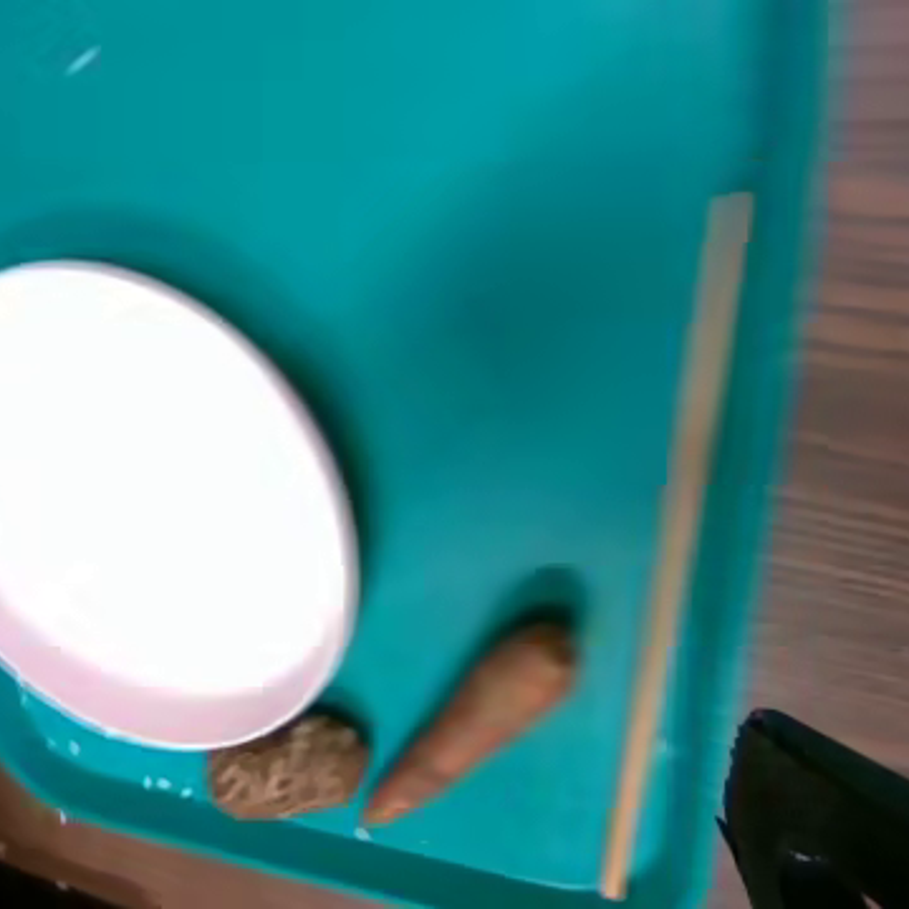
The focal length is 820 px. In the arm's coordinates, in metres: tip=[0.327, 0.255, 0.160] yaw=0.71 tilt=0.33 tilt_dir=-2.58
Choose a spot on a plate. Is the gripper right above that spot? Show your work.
Plate: pixel (130, 506)
Spot straight below the gripper: (519, 373)
Gap right in the image ≈ -0.138 m
Gap up in the image ≈ -0.066 m
Image right, in the arm's axes = (cos(yaw), sin(yaw)) = (cos(0.71), sin(0.71)) = (0.758, 0.652)
Image up, in the arm's axes = (-sin(yaw), cos(yaw)) = (-0.652, 0.758)
Move = gap right * image right + gap up * image up = -0.138 * (0.758, 0.652) + (-0.066) * (-0.652, 0.758) = (-0.062, -0.140) m
Target = tip + move = (0.327, 0.255) + (-0.062, -0.140) = (0.265, 0.115) m
Distance to move = sqrt((-0.062)^2 + (-0.140)^2) = 0.153 m
Lined up (within 0.02 m)? 0.153 >= 0.02, so no
